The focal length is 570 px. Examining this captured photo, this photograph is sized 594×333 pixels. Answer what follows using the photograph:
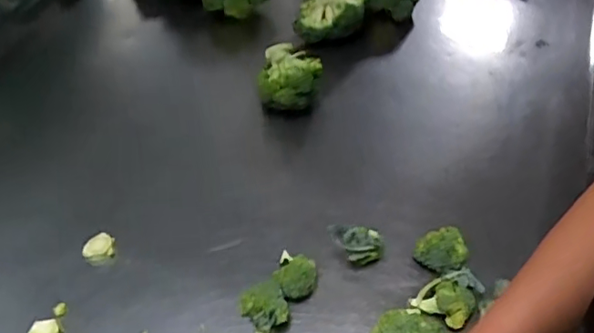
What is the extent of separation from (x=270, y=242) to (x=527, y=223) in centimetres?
37.1

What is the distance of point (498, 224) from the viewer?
0.814m

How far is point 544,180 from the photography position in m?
0.853

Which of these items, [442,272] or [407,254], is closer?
[442,272]

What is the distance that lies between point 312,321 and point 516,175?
1.312ft

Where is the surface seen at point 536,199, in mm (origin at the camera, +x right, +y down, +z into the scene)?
(354, 49, 838)

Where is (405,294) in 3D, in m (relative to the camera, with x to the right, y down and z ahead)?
(0.141, 0.165, 0.732)

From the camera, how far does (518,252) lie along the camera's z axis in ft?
2.572

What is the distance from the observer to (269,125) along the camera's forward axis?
0.925 meters

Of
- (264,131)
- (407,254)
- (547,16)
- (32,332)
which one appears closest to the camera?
(32,332)

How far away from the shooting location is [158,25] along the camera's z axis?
1.133 m

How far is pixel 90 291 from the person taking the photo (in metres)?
0.755

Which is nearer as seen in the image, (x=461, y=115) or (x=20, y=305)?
(x=20, y=305)

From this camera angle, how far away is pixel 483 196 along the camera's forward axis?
0.853 metres

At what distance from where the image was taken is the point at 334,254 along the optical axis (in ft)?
2.581

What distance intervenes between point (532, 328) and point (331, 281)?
0.346 metres

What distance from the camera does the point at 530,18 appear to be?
107.2 cm

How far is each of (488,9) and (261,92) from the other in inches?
25.21

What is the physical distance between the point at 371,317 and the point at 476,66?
0.604 m

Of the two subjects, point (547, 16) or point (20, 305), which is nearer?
point (20, 305)

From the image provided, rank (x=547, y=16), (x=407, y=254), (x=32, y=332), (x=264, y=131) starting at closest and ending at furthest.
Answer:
(x=32, y=332)
(x=407, y=254)
(x=264, y=131)
(x=547, y=16)

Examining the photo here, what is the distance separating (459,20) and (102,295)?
894 mm

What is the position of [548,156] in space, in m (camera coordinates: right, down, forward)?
(0.390, -0.015, 0.878)
